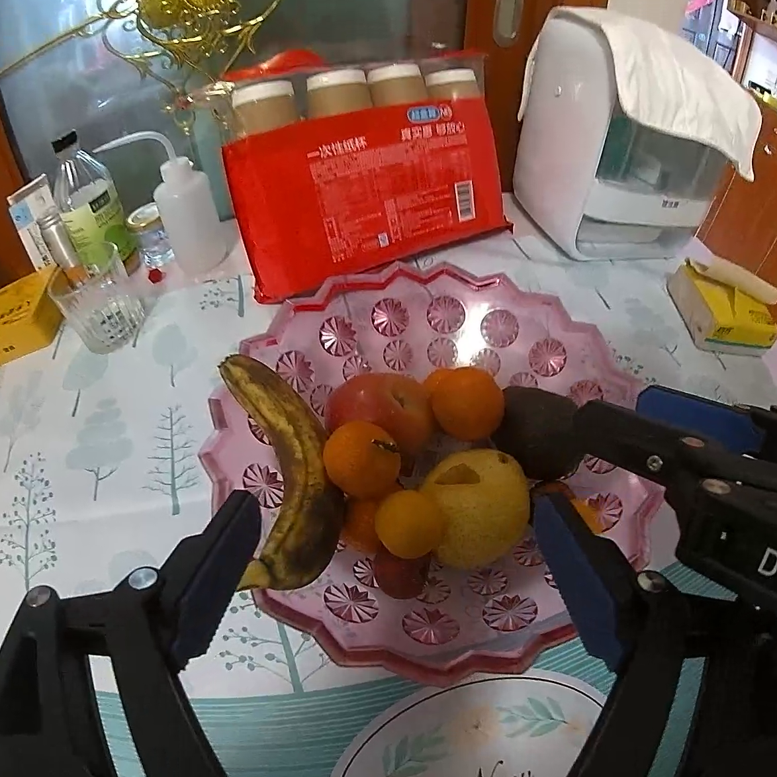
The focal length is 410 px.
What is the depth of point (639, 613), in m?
0.065
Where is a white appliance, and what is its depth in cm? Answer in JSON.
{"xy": [606, 183], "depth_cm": 32.9}
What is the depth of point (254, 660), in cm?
20.1
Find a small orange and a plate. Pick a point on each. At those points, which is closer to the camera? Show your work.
Small orange: pixel (360, 455), depth ≈ 19.4 cm
Plate: pixel (400, 318), depth ≈ 30.8 cm
Compare the depths: 19.4 < 30.8
Closer to the camera: small orange
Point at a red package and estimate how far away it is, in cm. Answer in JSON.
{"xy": [363, 189], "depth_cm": 32.6}
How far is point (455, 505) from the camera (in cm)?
20.2
